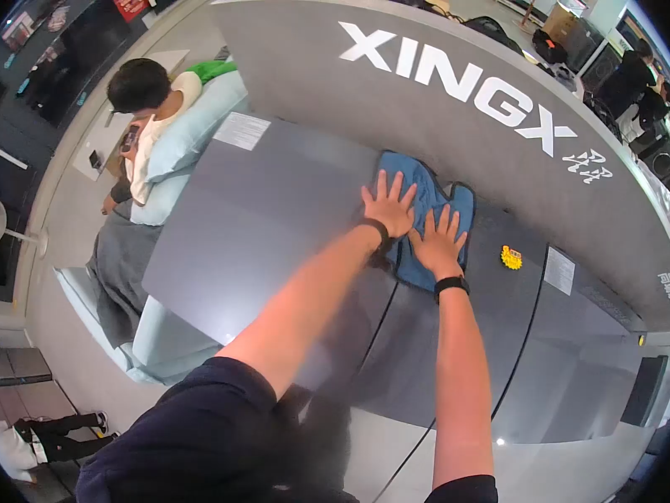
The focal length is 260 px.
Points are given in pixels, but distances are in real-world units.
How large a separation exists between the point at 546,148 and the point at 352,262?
1.488 feet

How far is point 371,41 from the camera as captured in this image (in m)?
0.332

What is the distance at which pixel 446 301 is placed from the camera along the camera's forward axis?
376 mm

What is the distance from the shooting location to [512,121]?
351 millimetres

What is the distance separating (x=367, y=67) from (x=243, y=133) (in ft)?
1.123

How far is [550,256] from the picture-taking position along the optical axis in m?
0.498

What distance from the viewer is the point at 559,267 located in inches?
19.13

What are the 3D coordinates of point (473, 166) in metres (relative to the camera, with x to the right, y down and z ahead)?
(0.338, -0.204, 0.533)

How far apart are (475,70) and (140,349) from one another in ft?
3.859

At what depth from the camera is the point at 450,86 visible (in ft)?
1.185

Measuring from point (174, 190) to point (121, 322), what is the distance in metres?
0.649

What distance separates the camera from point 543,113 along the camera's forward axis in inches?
11.30

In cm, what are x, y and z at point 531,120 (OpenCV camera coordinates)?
(36.3, -23.5, 32.0)

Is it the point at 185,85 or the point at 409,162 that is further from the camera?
the point at 185,85

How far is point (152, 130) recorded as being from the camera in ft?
2.292

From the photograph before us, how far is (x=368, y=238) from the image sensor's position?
1.273ft

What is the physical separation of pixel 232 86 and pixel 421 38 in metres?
0.740

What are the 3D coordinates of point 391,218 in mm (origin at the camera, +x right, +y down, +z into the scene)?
(111, -63, 491)

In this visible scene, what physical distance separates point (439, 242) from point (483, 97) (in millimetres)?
301
